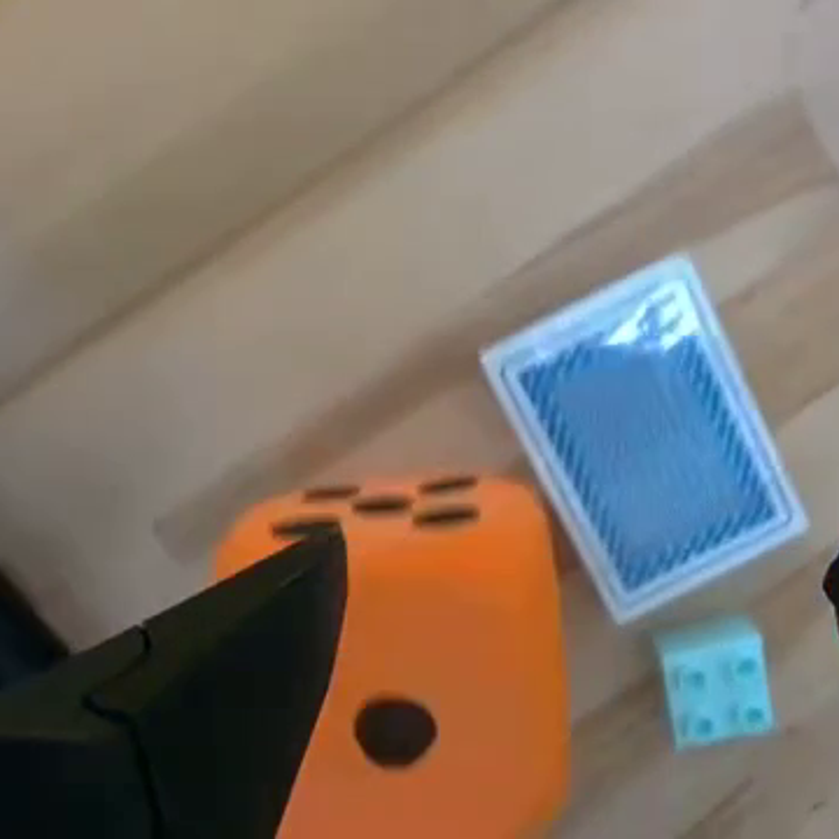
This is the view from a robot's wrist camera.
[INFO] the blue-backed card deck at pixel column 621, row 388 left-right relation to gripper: right
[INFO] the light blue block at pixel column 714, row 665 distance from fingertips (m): 0.14
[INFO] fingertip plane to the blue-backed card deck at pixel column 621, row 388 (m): 0.11
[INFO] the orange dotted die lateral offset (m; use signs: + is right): -0.03
